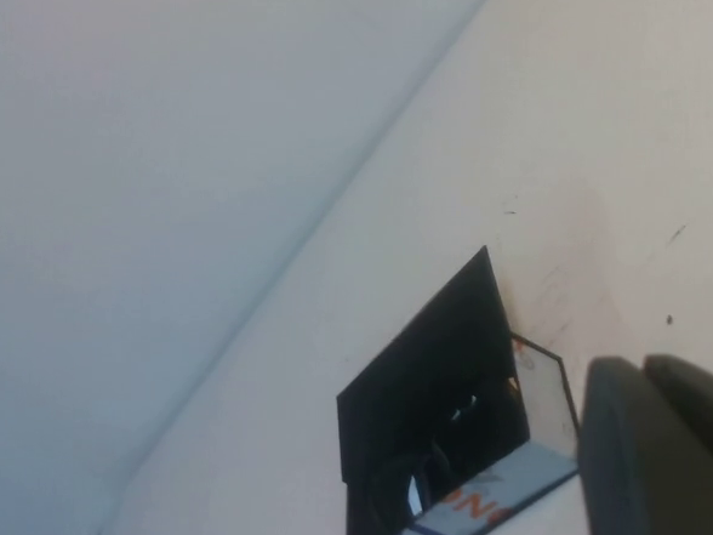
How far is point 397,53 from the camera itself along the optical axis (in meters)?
0.78

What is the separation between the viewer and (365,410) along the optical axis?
484 mm

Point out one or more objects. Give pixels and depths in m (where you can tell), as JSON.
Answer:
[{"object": "glasses", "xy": [415, 494]}, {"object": "case", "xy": [503, 489], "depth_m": 0.366}]

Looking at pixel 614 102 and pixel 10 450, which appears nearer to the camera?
pixel 614 102

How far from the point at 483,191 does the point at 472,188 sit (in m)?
0.02

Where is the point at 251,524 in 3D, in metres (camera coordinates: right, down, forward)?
(-0.097, 0.238, 0.681)

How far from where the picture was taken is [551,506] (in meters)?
0.36

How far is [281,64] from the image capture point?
0.78m

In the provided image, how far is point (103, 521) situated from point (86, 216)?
2.051 feet

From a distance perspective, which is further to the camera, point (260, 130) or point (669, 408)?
point (260, 130)

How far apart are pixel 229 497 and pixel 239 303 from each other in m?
0.30

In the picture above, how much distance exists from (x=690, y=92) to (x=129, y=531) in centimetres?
96.2

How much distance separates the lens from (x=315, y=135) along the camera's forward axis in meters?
0.83

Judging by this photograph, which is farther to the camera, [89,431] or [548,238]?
[89,431]

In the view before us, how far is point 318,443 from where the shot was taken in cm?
63.1

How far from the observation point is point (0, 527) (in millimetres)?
1212

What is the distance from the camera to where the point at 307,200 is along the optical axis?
0.89 m

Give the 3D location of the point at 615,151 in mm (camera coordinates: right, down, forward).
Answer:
(155, -70, 445)
